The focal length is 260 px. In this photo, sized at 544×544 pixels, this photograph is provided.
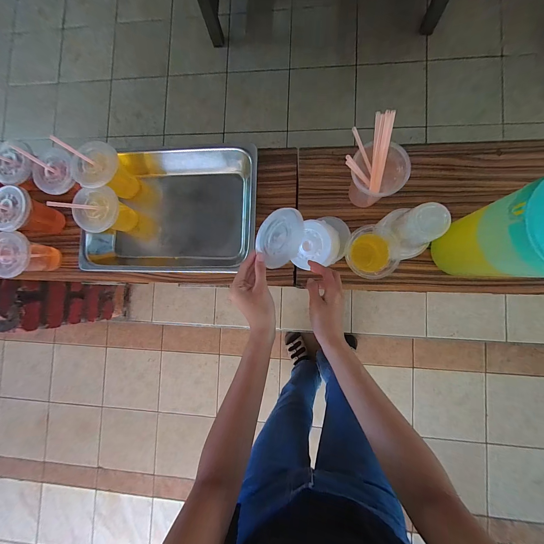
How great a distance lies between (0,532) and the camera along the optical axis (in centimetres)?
116.3

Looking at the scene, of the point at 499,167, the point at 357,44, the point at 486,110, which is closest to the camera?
the point at 499,167

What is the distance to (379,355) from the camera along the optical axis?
116.7 centimetres

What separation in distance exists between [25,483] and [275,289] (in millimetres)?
1467

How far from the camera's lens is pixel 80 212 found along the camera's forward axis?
0.48 m

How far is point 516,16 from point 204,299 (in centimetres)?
189.0

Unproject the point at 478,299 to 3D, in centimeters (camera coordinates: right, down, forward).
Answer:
(81.8, 10.7, 101.6)

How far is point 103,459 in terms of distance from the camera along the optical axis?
1202mm

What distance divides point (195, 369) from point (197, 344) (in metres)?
0.12

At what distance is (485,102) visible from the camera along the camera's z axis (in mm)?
1015

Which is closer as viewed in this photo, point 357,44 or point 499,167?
point 499,167

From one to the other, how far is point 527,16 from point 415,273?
5.080 ft

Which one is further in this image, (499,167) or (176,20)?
(176,20)

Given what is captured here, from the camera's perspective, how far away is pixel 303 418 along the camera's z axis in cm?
69.3

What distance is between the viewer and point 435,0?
0.99 m

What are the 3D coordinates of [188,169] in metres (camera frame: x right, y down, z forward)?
(-0.182, -0.222, 0.556)

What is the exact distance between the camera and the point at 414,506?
29.4 cm

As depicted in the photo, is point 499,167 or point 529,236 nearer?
point 529,236

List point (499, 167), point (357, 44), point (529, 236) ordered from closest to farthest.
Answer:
point (529, 236) < point (499, 167) < point (357, 44)

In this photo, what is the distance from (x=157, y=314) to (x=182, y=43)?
1291mm

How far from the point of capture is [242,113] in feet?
3.88

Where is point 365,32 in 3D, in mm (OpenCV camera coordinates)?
(410, -1044, 1119)

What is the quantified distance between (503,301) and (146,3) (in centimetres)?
206.1
